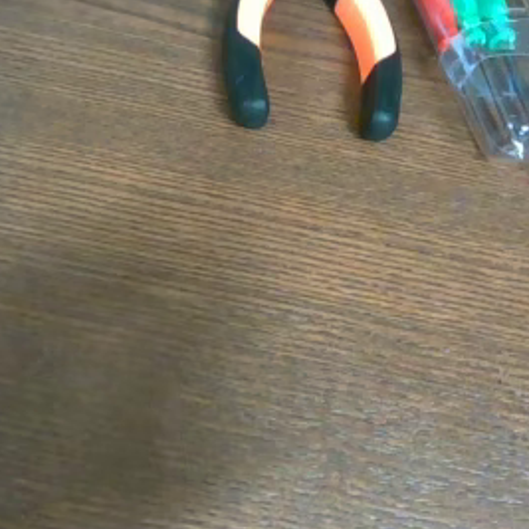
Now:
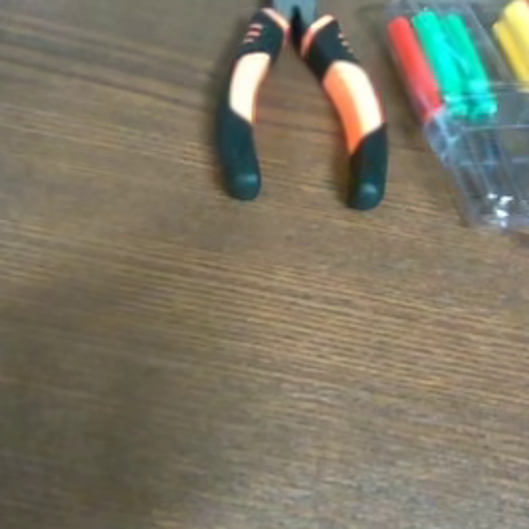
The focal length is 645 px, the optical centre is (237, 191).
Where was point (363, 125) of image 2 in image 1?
[376, 54]
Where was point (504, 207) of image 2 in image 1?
[522, 138]
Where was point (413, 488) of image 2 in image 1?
[423, 420]
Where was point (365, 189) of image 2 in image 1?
[377, 119]
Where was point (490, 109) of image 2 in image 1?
[510, 37]
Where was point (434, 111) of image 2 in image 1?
[451, 39]
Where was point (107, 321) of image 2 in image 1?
[109, 251]
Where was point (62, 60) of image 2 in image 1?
out of view
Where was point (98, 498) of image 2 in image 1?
[100, 427]
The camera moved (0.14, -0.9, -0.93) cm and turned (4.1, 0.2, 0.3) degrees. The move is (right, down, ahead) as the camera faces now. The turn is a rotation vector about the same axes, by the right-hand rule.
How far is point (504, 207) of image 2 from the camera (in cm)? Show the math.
Same point in image 1: (522, 138)
Lens distortion: small
Corrected for the turn = (522, 138) rotated by (-4.1, -0.2, -0.3) degrees = (518, 183)
Shift in y = 183 - 207 = -24 px
Pixels from centre = 183 - 191 = -8 px
Depth = (focal length · move down - pixels from centre · move ahead) / shift = (645 · (-0.9) - (-8) · (-0.93)) / (-24) = (-580.5 - 7.44) / (-24) = -587.94 / (-24) = 24.5 cm
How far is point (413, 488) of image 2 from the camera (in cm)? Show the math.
Same point in image 1: (423, 420)
Lens distortion: small
Corrected for the turn = (423, 420) rotated by (-4.1, -0.2, -0.3) degrees = (427, 472)
Shift in y = 472 - 488 = -16 px
Pixels from centre = 472 - 191 = 281 px
Depth = (focal length · move down - pixels from centre · move ahead) / shift = (645 · (-0.9) - 281 · (-0.93)) / (-16) = (-580.5 - (-261.33)) / (-16) = -319.17 / (-16) = 19.9 cm
